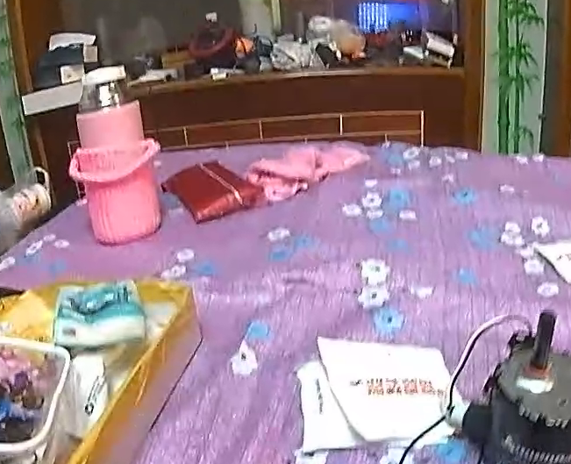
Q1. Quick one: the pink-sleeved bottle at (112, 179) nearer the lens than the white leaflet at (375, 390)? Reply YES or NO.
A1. NO

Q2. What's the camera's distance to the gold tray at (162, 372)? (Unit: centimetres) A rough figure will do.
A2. Around 30 centimetres.

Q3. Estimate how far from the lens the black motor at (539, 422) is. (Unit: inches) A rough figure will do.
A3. Somewhere near 8 inches.

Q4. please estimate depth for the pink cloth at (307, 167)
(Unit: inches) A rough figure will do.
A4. Roughly 26 inches.

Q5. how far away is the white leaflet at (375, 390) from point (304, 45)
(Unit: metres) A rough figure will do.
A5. My estimate is 1.17 metres.

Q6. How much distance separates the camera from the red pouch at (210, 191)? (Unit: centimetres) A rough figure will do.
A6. The depth is 63 centimetres.

